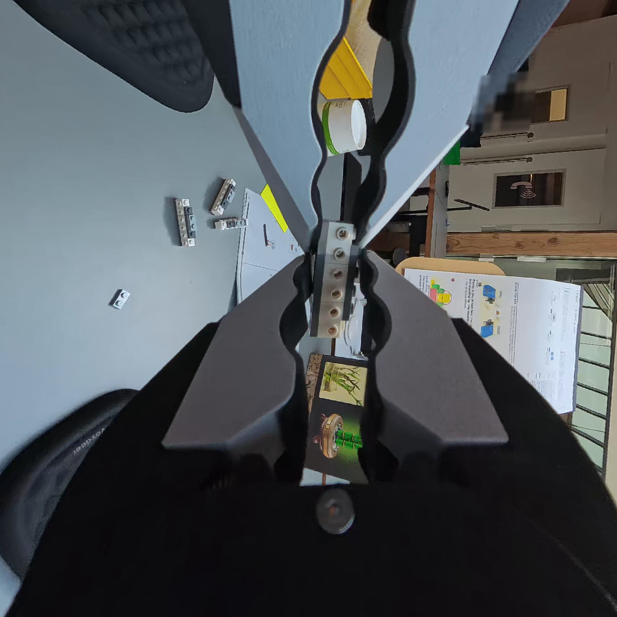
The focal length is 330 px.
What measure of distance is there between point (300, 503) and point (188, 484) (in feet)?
0.07

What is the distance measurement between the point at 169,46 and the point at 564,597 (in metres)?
0.41

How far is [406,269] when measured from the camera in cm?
65.1

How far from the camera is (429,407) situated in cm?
7.0

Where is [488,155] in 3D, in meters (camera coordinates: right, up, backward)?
(2.541, 2.171, -4.176)

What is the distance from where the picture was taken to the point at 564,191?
377.3 cm

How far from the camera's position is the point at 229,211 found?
412 millimetres

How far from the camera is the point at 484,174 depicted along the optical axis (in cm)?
422.1

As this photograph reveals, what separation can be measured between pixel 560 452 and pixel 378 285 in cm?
6.5

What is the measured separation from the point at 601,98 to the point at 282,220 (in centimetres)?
538.9

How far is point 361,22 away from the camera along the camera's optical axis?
0.51m

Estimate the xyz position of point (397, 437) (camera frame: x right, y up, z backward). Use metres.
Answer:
(0.020, -0.027, -0.071)

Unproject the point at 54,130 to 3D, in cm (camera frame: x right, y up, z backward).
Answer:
(-18.4, 13.3, -25.1)

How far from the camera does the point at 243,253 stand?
1.449ft

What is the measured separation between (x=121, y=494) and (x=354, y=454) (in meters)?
0.54

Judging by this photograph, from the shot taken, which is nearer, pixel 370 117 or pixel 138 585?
pixel 138 585

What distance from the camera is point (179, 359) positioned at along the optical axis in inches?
3.45

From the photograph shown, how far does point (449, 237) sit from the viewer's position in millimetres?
2720
